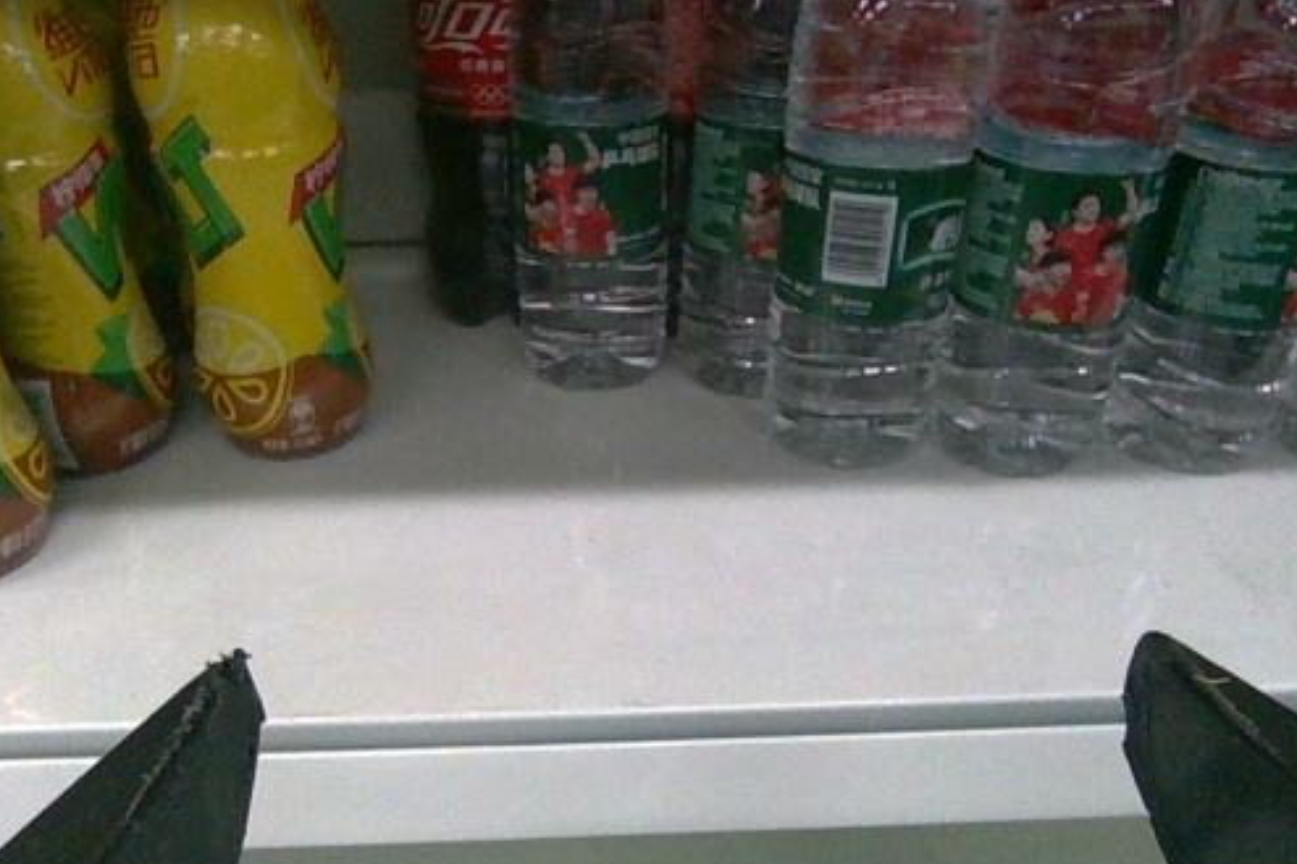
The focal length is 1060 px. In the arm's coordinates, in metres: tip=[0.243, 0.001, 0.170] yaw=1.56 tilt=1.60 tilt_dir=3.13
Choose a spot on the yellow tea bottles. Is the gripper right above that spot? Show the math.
Yellow tea bottles: pixel (40, 206)
Where the gripper would land: below the image
Gap right in the image ~ -0.187 m
Gap up in the image ~ 0.266 m
Image right, in the arm's axes = (cos(yaw), sin(yaw)) = (cos(1.56), sin(1.56)) = (0.011, 1.000)
Image up, in the arm's axes = (-sin(yaw), cos(yaw)) = (-1.000, 0.011)
Move = gap right * image right + gap up * image up = -0.187 * (0.011, 1.000) + 0.266 * (-1.000, 0.011) = (-0.268, -0.184) m
Target = tip + move = (0.243, 0.001) + (-0.268, -0.184) = (-0.025, -0.183) m
Distance to move = sqrt((-0.268)**2 + (-0.184)**2) = 0.325 m
Lined up (within 0.02 m)? 0.325 >= 0.02, so no
